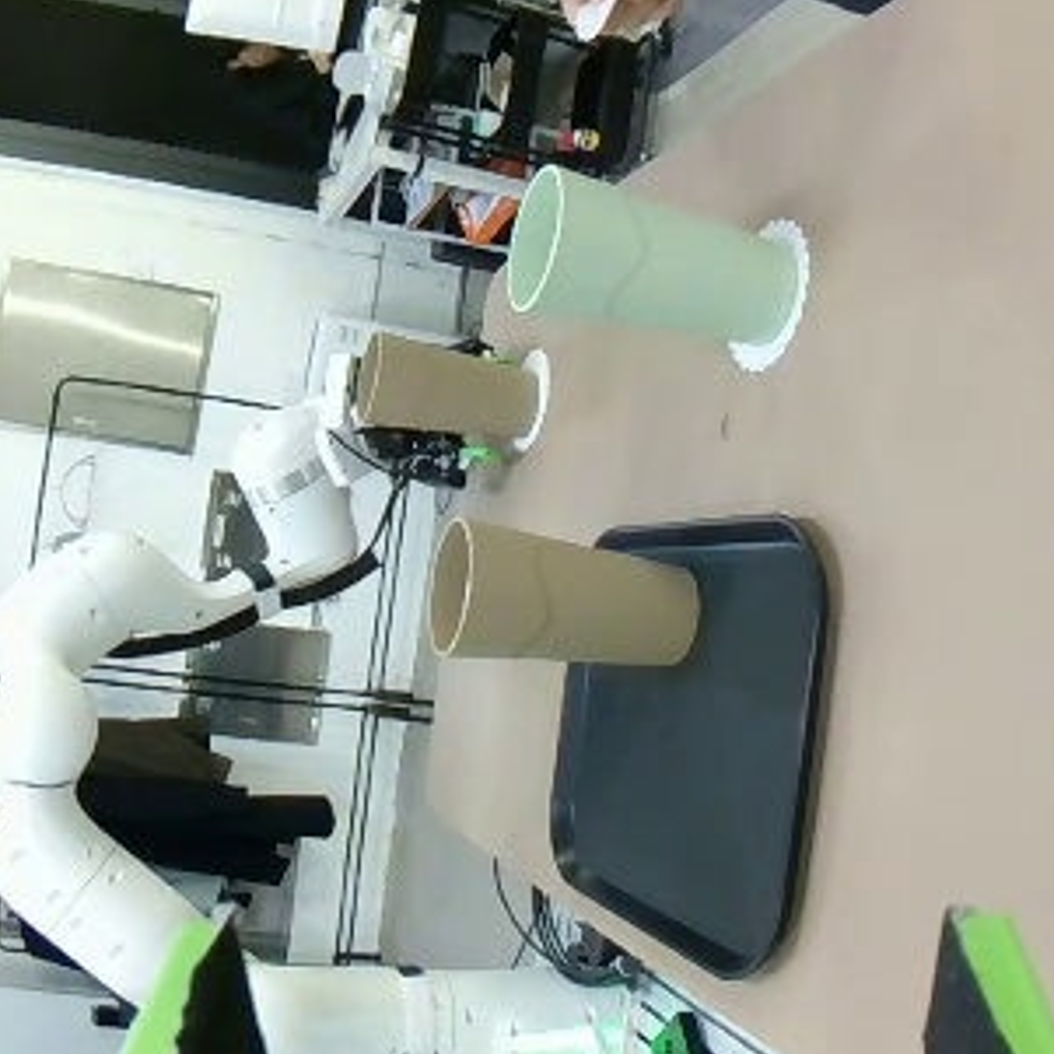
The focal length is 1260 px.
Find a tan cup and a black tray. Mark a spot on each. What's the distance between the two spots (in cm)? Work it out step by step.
Tan cup: pixel (512, 597), depth ≈ 74.2 cm
Black tray: pixel (684, 765), depth ≈ 78.9 cm
Difference in the image plane ≈ 15.2 cm
Depth difference = 78.9 − 74.2 = 4.7 cm
Straight-line distance = √(difference in the image plane² + depth difference²) = √(15.2² + 4.7²) = 15.9 cm
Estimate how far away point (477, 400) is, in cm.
112.9
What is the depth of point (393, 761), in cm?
474.7
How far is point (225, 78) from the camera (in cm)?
455.2
